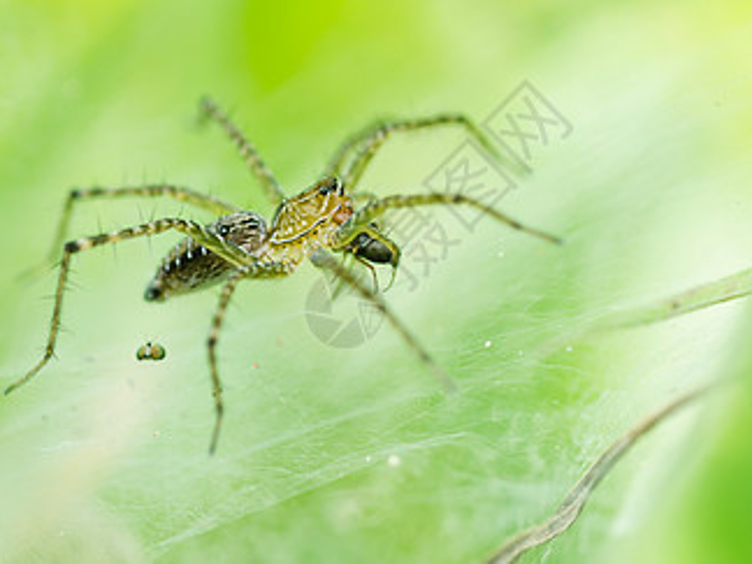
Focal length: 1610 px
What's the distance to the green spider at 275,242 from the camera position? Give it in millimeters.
93 mm.
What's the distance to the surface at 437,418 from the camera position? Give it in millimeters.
73 mm.
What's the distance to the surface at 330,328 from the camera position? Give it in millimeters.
82 mm.
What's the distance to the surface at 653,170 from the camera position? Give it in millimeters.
74 mm.
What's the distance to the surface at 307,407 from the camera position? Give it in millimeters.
76 mm.
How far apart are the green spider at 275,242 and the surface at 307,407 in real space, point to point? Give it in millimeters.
18 mm.
